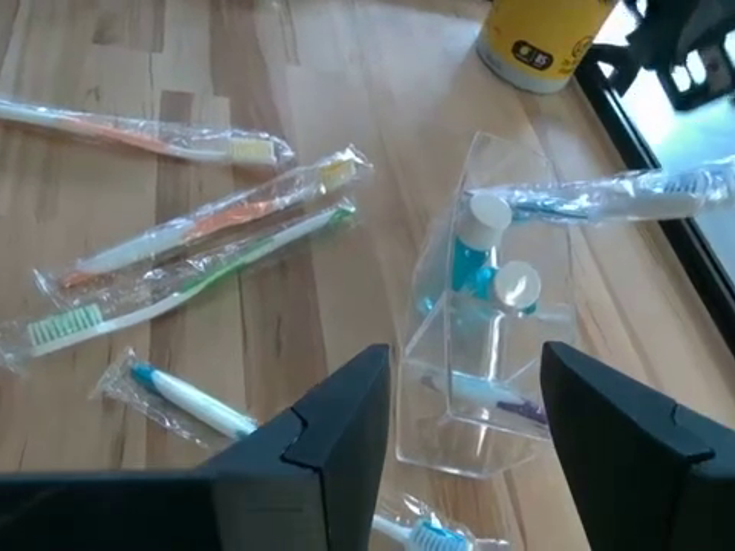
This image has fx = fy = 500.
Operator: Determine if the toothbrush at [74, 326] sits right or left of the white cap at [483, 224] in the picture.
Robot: left
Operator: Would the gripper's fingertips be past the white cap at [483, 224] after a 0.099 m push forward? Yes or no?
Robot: no
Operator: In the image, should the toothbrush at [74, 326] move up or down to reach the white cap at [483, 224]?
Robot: up
